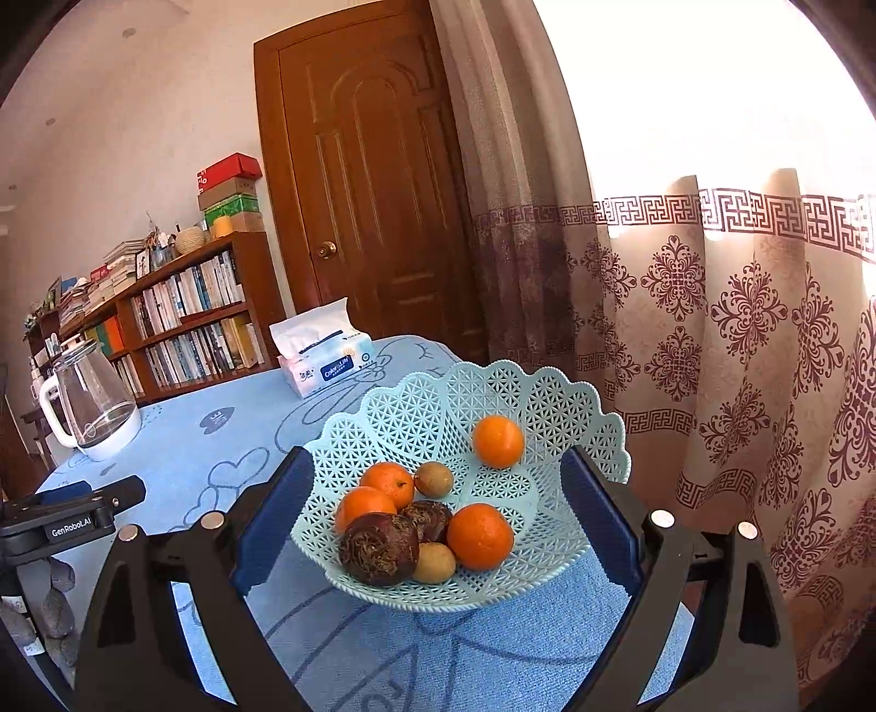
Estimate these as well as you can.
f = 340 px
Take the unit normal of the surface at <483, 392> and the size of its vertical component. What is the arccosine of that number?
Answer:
56°
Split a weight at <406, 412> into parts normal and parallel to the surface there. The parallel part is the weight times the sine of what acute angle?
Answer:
54°
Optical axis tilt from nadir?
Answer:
67°
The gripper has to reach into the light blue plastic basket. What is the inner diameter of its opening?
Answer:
21 centimetres
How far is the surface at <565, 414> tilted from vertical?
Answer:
35°
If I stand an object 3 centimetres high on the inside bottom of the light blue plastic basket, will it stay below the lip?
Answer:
yes
